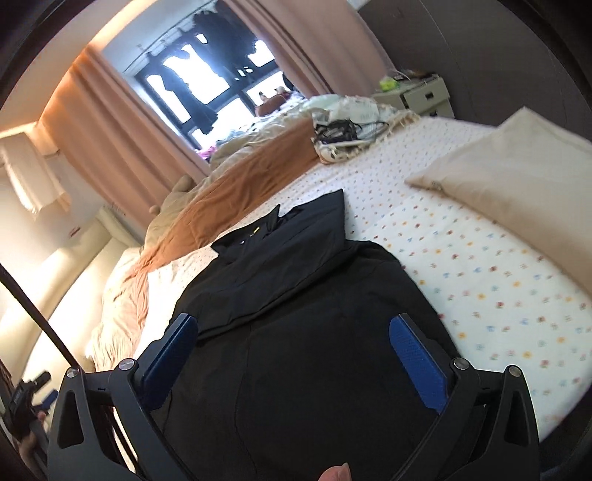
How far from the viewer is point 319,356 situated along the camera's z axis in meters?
0.245

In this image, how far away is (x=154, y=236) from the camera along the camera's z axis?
3.642 feet

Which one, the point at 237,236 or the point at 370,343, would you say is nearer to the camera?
the point at 370,343

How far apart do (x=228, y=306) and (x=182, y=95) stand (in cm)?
200.7

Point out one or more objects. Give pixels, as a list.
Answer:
- floral sheet (481, 281)

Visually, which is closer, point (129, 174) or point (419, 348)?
point (419, 348)

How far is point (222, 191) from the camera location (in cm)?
87.0

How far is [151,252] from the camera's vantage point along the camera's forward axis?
1.007m

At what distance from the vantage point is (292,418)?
0.197 meters

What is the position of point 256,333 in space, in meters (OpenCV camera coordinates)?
(-0.055, 0.130, 0.340)

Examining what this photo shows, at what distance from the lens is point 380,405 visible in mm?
165

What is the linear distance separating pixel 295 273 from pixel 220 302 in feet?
0.632

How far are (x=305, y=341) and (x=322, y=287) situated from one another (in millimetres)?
90

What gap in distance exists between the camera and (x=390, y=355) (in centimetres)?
19.6

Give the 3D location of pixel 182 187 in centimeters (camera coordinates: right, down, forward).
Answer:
(-81.2, -47.0, 152.3)

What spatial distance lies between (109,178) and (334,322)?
6.614ft

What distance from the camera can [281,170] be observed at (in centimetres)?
84.7

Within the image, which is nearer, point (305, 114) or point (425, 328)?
point (425, 328)
